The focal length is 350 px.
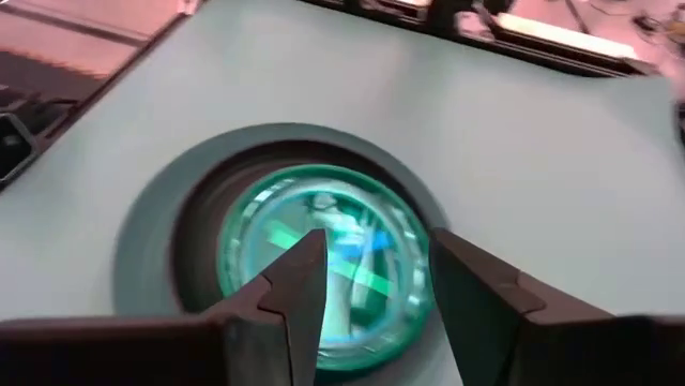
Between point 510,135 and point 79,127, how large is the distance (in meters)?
0.473

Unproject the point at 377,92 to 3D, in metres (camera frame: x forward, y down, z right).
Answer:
(0.438, -0.128, 0.044)

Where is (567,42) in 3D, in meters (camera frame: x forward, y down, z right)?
(0.614, -0.272, 0.402)

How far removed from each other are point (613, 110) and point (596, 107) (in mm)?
27

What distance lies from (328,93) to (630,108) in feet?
1.515

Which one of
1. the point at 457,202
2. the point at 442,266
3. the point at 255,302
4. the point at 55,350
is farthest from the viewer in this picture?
the point at 457,202

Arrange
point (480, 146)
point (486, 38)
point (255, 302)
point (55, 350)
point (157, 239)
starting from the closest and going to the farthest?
point (55, 350) → point (255, 302) → point (157, 239) → point (480, 146) → point (486, 38)

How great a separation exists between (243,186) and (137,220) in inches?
3.01

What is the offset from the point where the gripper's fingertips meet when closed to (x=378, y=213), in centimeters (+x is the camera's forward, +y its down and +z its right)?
(17.8, -0.3, 1.9)

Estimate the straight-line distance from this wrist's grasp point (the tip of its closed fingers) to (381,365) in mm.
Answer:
148

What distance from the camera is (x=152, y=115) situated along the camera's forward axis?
0.355 m

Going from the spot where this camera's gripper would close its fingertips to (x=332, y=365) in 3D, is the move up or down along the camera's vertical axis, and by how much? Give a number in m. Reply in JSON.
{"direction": "down", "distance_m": 0.087}

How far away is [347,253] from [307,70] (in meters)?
0.272

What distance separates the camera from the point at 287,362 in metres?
0.063

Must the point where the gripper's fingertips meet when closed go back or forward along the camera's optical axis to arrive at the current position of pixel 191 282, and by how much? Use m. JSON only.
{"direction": "forward", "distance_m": 0.108}

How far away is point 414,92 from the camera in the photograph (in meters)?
0.452

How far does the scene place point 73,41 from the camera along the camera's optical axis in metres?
0.408

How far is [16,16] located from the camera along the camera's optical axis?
42.1 cm

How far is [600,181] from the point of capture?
0.406m

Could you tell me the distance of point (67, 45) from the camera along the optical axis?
0.401 metres

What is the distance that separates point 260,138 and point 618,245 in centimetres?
37.1

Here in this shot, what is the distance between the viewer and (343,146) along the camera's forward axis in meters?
0.305

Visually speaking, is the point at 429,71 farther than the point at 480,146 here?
Yes

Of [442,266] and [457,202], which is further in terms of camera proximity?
[457,202]

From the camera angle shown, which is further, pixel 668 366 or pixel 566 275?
pixel 566 275

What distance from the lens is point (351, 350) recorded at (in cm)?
22.4

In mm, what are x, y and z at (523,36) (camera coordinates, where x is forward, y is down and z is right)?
(589, -270, 310)
